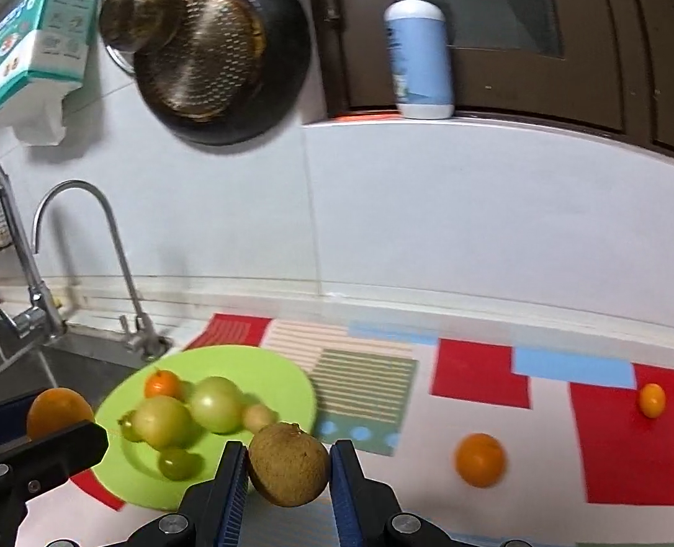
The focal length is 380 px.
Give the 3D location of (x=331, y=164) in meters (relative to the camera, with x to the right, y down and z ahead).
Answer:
(-0.003, -0.118, 0.402)

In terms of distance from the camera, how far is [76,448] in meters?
0.10

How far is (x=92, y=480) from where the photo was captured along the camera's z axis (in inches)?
9.61

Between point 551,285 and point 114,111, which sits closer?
point 551,285

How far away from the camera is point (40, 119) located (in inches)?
16.22

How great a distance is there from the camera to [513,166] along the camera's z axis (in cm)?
34.3

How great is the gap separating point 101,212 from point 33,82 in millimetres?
253

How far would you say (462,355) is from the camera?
388mm

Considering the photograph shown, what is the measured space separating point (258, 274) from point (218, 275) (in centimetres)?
6.5

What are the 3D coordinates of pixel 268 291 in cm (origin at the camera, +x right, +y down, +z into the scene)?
(-8.8, 2.3, 48.7)

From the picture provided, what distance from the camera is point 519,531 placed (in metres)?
0.20

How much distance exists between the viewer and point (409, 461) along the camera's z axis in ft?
0.90

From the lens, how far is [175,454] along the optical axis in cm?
25.4

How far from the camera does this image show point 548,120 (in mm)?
367

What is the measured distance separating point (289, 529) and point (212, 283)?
0.37m

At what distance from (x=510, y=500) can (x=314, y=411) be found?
0.587ft

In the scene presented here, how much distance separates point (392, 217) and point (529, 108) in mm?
214

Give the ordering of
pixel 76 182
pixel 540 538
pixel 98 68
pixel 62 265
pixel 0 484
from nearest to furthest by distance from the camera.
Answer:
pixel 0 484
pixel 540 538
pixel 76 182
pixel 98 68
pixel 62 265

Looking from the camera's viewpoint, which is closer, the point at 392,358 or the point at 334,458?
the point at 334,458

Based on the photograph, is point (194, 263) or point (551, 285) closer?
point (551, 285)

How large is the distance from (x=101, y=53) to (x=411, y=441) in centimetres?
62.2

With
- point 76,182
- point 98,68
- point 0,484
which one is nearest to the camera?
point 0,484

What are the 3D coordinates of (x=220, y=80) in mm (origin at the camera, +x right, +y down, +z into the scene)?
(-111, -207, 351)
